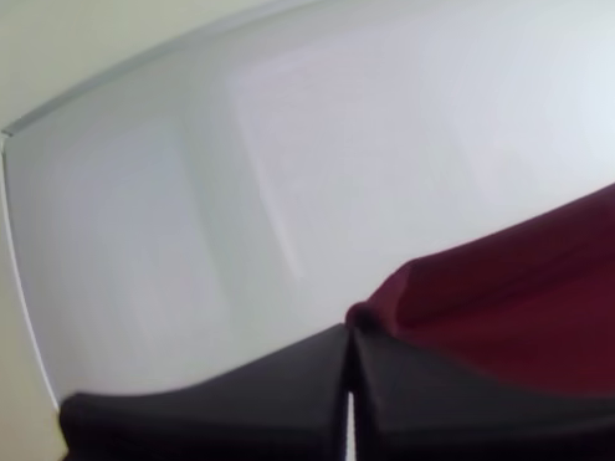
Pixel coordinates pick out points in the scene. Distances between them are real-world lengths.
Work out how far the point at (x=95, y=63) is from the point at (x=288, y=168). The distance is about 0.525 meters.
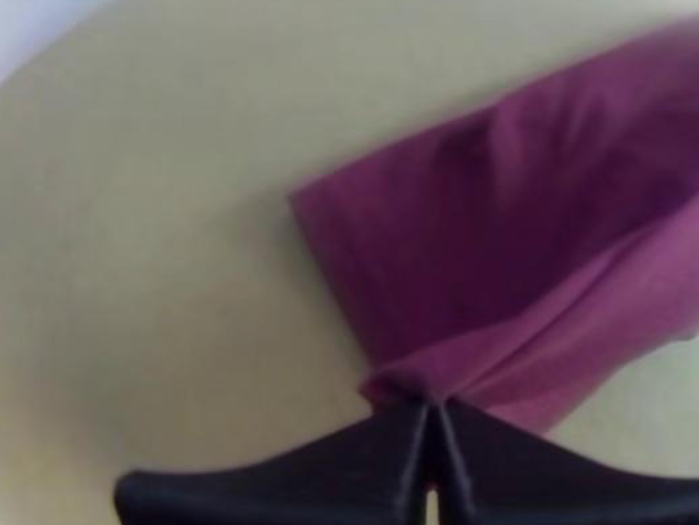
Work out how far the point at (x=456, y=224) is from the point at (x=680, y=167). The distance is about 0.140 meters.
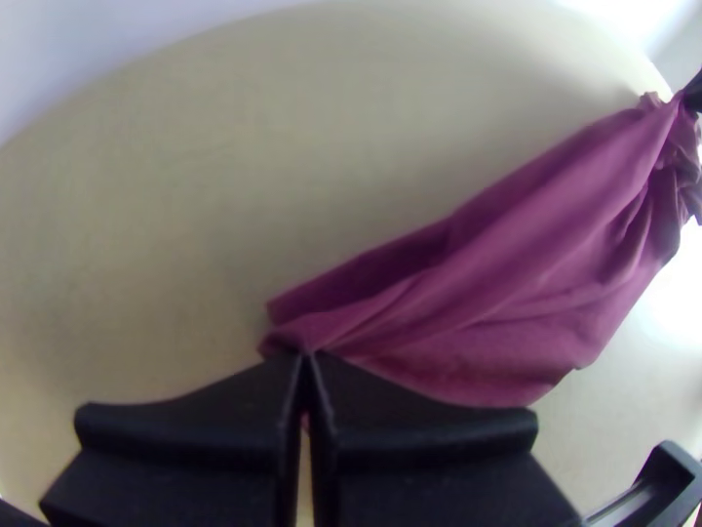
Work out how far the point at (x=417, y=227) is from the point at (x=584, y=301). The distance is about 0.135 meters.
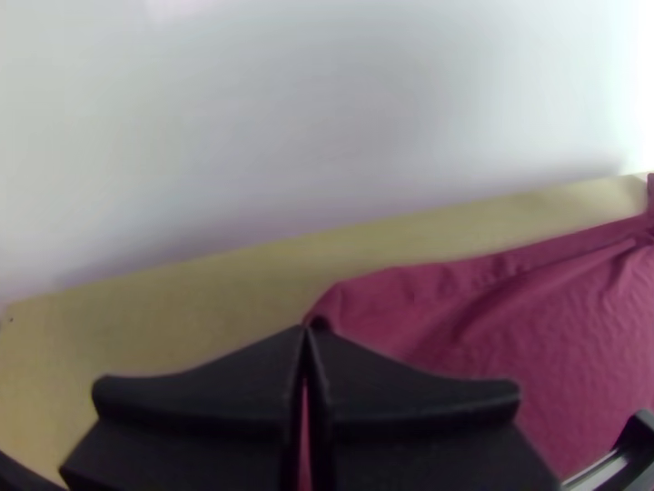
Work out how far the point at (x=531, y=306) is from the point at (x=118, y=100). The distance is about 0.395 meters.
